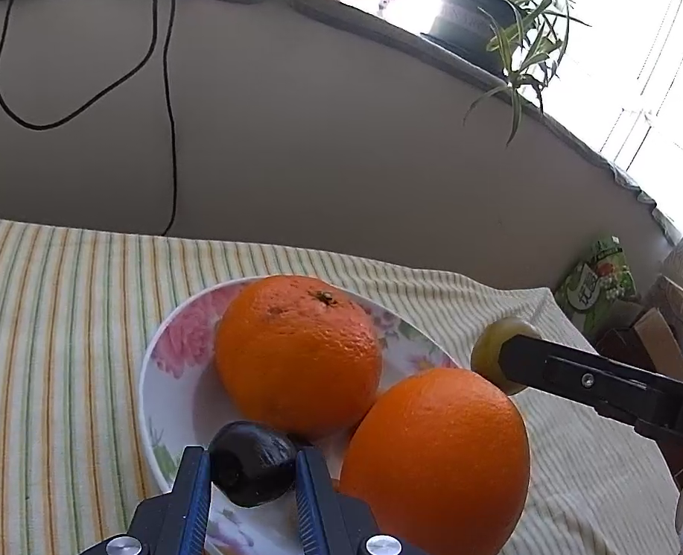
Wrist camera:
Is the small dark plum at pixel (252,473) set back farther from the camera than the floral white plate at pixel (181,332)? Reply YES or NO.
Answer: NO
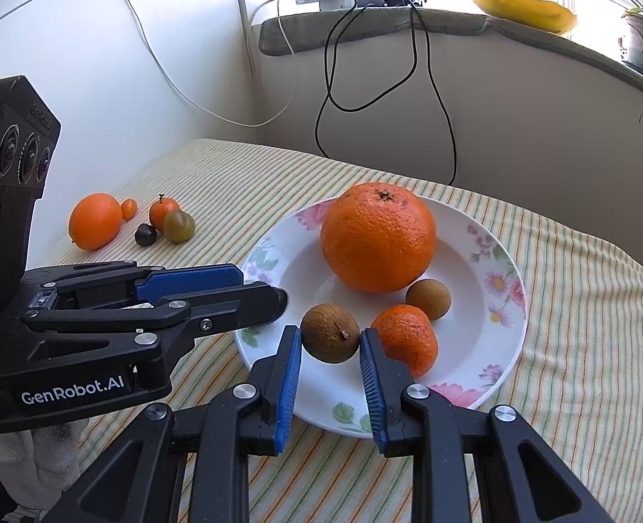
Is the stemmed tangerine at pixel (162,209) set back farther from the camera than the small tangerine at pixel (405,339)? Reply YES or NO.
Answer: YES
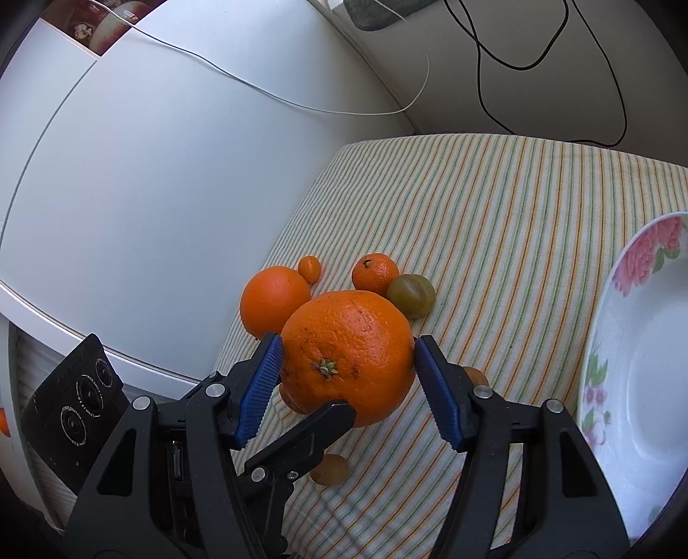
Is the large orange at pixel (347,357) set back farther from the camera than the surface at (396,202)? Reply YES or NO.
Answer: NO
